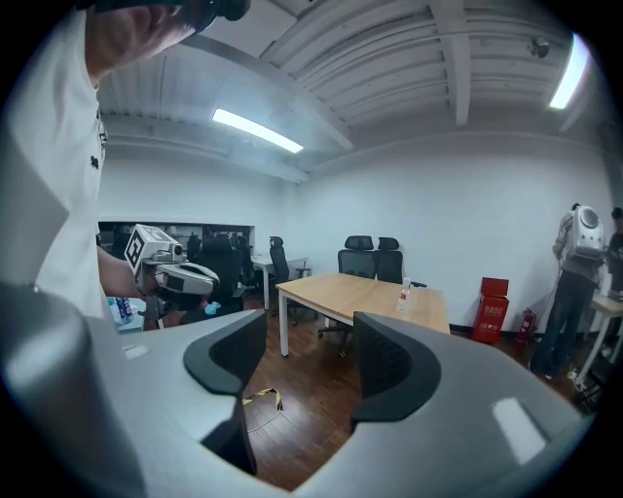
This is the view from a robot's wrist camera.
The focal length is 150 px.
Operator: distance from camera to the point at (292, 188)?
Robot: Around 272.4 cm.
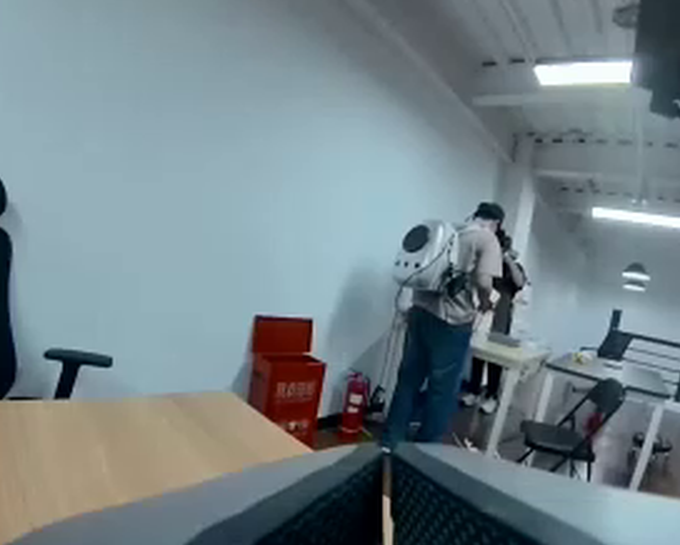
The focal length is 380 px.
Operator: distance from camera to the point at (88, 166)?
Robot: Around 111.1 cm.
